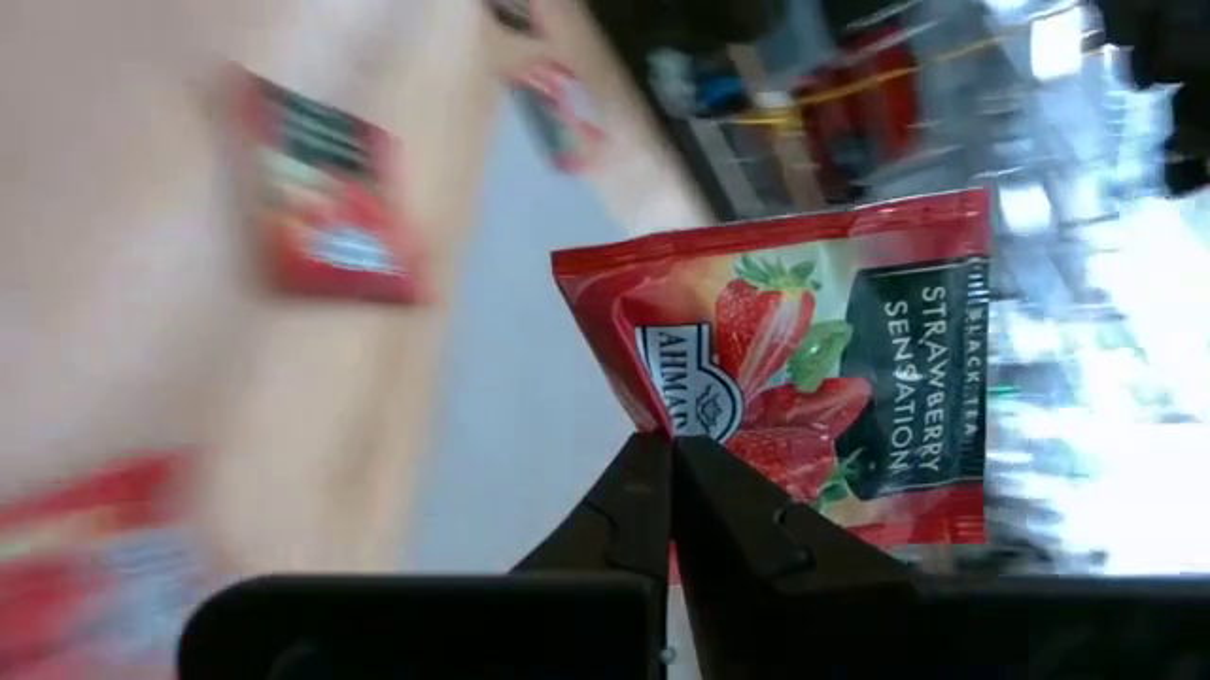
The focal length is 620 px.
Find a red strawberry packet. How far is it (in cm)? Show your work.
Position in the image: (787, 329)
Edge pixels: (629, 414), (983, 364)
Apparent size = √((983 - 629)² + (414 - 364)²) = 358 px
Actual size ≈ 6.9 cm
Depth = focal length · actual size / apparent size = 620 · 6.9 / 358 = 11.9 cm
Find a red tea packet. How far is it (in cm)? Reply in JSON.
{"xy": [103, 567], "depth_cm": 13.4}
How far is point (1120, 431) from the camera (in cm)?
331.8
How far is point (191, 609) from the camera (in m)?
0.14
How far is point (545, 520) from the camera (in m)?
0.28
